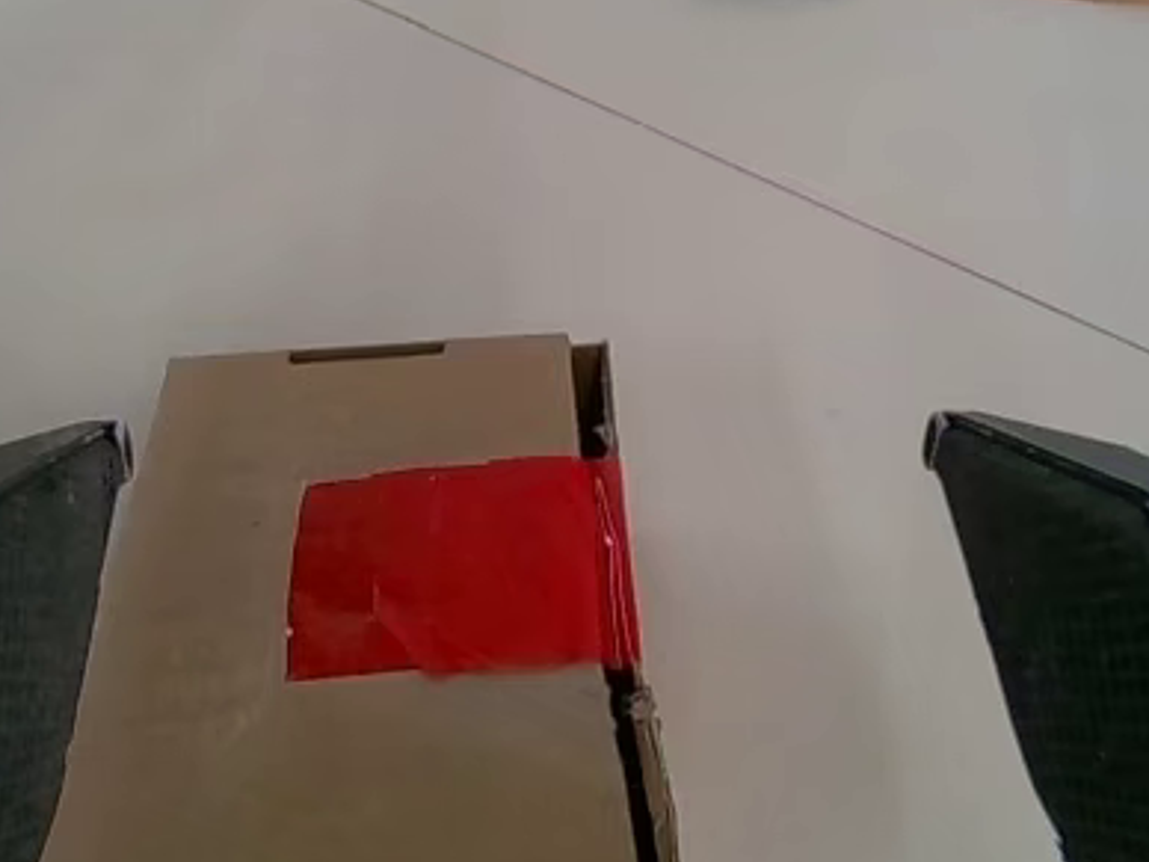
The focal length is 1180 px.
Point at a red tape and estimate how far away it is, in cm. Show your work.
Location: (445, 570)
Edges: (292, 576), (626, 558)
Span in the image = √((626 - 292)² + (576 - 558)²) = 334 px
Actual span ≈ 5.9 cm
Depth = focal length × actual span / span in the image = 1180 × 5.9 / 334 = 20.8 cm
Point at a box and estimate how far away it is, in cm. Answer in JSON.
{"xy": [365, 819], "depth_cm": 17.1}
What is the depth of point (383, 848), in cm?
16.8
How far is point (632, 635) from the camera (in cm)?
19.3
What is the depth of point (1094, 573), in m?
0.077
